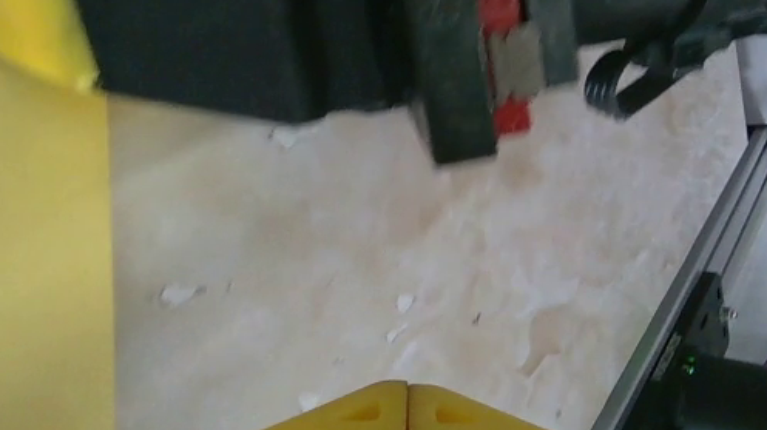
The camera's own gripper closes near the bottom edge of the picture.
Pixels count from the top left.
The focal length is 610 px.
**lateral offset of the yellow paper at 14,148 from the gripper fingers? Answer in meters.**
left 0.080 m

